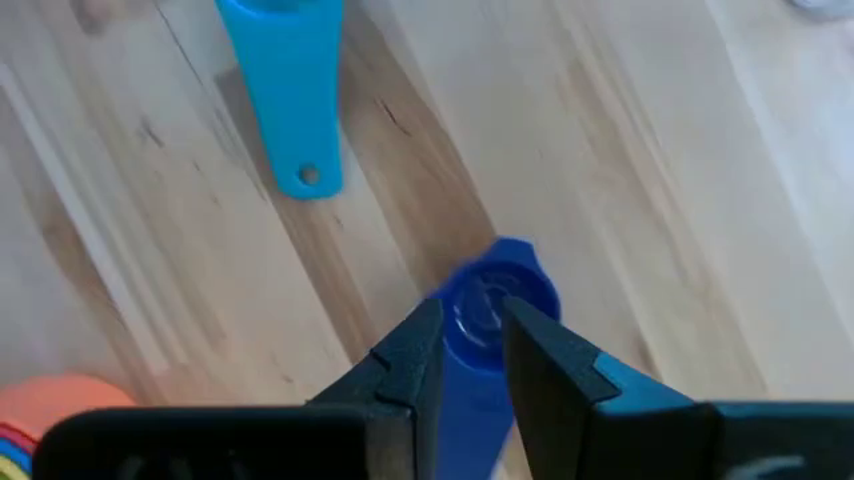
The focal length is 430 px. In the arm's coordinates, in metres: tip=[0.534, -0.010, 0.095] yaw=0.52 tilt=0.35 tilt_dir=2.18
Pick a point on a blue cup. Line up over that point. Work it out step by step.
Blue cup: pixel (487, 314)
Where the gripper would land: (465, 282)
Gap right in the image ≈ 0.011 m
Gap up in the image ≈ -0.015 m
Image right, in the arm's axes = (cos(yaw), sin(yaw)) = (cos(0.52), sin(0.52)) = (0.868, 0.497)
Image up, in the arm's axes = (-sin(yaw), cos(yaw)) = (-0.497, 0.868)
Move = gap right * image right + gap up * image up = 0.011 * (0.868, 0.497) + (-0.015) * (-0.497, 0.868) = (0.017, -0.008) m
Goal = tip + move = (0.534, -0.010) + (0.017, -0.008) = (0.551, -0.018) m
Length of the move = sqrt(0.017^2 + (-0.008)^2) = 0.019 m
Lined up to begin with (within 0.02 m)? 0.019 < 0.02, so yes
